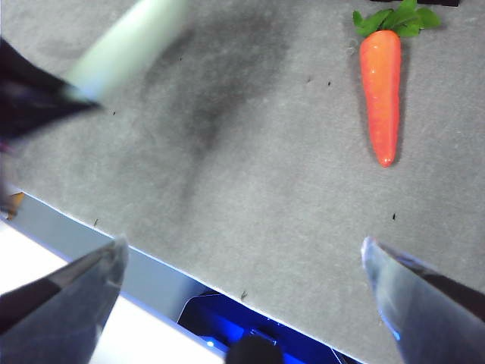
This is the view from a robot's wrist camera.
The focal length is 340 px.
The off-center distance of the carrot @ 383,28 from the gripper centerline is 14.0 centimetres right.
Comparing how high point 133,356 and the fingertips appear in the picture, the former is lower.
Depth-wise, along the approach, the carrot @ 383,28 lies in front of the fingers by 27.2 centimetres.
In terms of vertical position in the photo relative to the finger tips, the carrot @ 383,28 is further up.
